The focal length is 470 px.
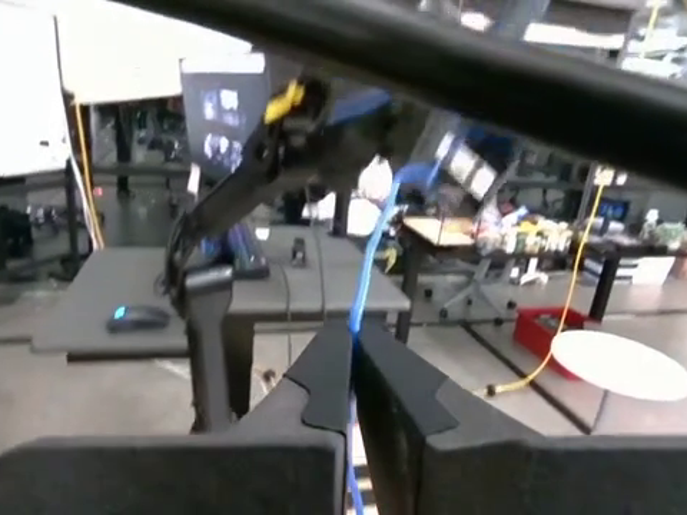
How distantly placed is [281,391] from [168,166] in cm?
354.9

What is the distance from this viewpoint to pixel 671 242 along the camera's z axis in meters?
2.722

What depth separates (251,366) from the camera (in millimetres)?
1008

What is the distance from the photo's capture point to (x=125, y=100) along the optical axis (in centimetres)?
301.0

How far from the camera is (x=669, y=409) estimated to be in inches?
98.16

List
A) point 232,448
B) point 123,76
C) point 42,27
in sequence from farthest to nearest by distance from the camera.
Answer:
1. point 123,76
2. point 42,27
3. point 232,448

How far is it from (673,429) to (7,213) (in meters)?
3.998

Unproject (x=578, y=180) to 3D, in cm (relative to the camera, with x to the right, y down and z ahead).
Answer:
(205.8, -67.4, 420.6)

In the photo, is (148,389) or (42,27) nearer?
(148,389)

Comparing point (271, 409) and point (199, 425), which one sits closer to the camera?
point (271, 409)

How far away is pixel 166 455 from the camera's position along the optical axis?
0.110 ft

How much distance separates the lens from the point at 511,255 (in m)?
2.374

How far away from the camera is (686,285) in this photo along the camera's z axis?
440.0cm

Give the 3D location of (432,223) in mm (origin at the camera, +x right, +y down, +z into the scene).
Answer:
(479, -183, 2554)

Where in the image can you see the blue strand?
(365, 271)

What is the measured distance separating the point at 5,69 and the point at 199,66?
192.3 cm

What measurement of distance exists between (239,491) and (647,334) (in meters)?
3.957

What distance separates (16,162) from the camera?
247.9cm
